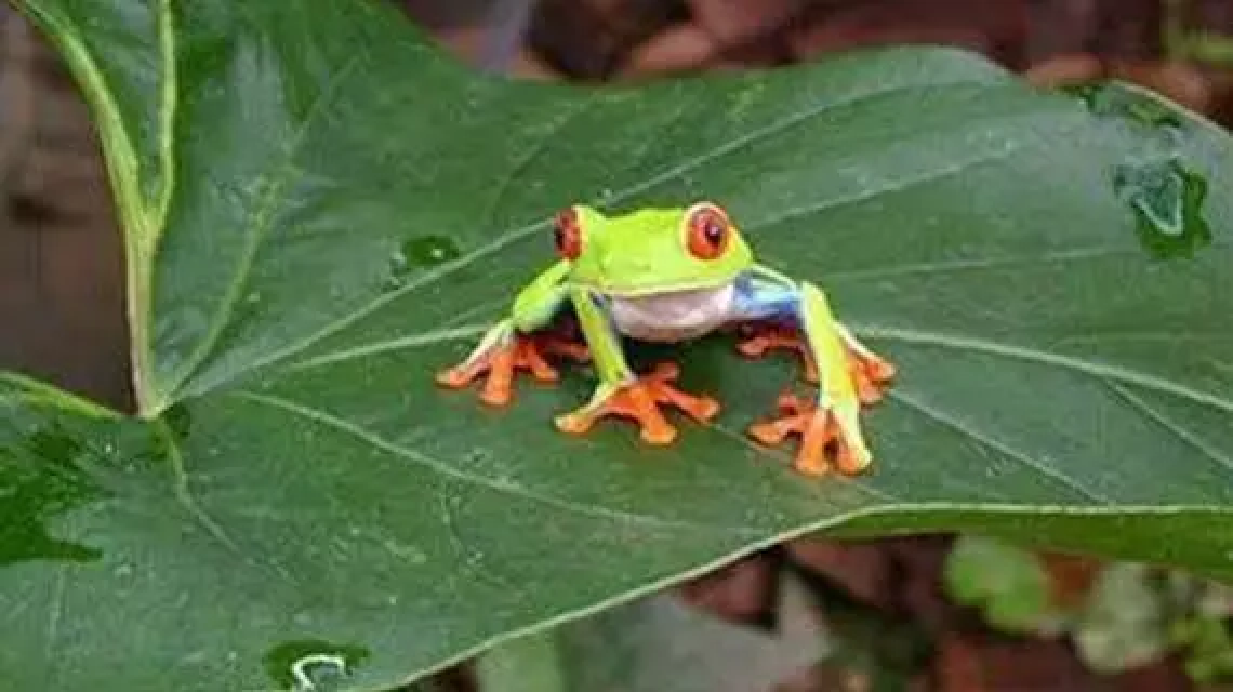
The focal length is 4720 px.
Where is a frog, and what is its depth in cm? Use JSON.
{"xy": [678, 310], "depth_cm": 48.2}
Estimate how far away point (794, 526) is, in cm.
45.0
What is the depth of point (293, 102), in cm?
55.4
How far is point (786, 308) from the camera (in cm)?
48.5
